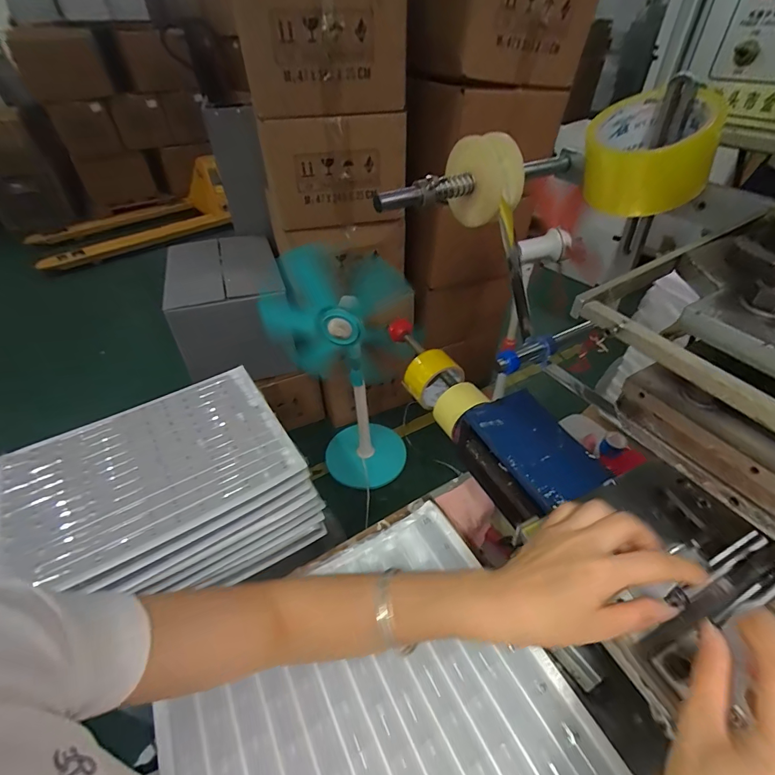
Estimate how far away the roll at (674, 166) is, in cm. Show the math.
Edge pixels: (585, 141), (720, 141)
Real size ~ 12.1 cm
Apparent size = 720 - 585 = 135 px
Focal length ~ 400 px
Distance from the camera = focal length * real size / apparent size = 400 * 12.1 / 135 = 35.9 cm
